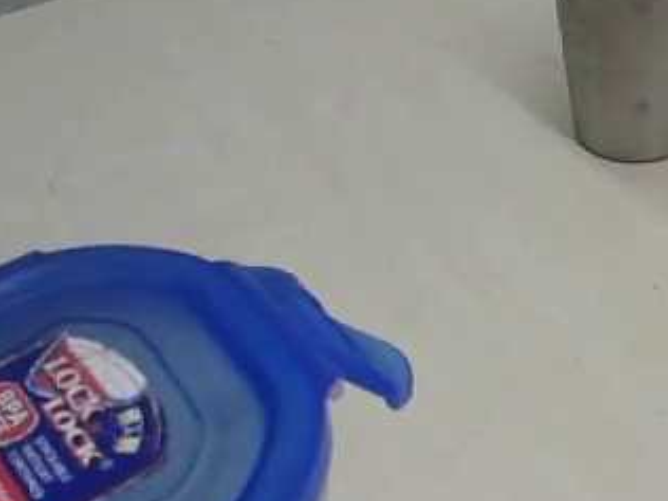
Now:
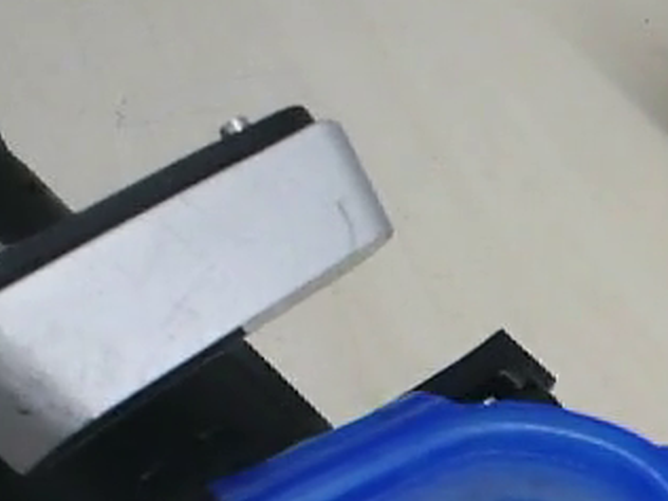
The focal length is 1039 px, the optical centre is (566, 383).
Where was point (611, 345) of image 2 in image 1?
[490, 318]
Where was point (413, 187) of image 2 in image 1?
[310, 208]
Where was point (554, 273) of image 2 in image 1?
[439, 263]
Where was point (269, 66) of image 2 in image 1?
[186, 126]
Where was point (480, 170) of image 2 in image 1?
[375, 185]
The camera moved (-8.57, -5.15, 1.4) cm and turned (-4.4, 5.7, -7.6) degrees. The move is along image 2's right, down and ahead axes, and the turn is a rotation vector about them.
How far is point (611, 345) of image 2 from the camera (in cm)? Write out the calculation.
Same point in image 1: (490, 318)
Lens distortion: small
With the camera's turn undone = (490, 318) rotated by (4.4, -5.7, 7.6) degrees = (399, 220)
Disparity in x = 399 - 611 = -212 px
Pixels from centre = 399 - 566 = -167 px
Depth = (focal length × move right - pixels from centre × move ahead) / disparity = (1039 × (-8.57) - (-167) × 1.4) / (-212) = (-8904.23 - (-233.8)) / (-212) = -8670.43 / (-212) = 40.9 cm
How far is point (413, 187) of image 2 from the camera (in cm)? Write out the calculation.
Same point in image 1: (310, 208)
Lens distortion: small
With the camera's turn undone = (310, 208) rotated by (4.4, -5.7, 7.6) degrees = (224, 77)
Disparity in x = 224 - 413 = -189 px
Pixels from centre = 224 - 566 = -342 px
Depth = (focal length × move right - pixels from centre × move ahead) / disparity = (1039 × (-8.57) - (-342) × 1.4) / (-189) = (-8904.23 - (-478.8)) / (-189) = -8425.43 / (-189) = 44.6 cm
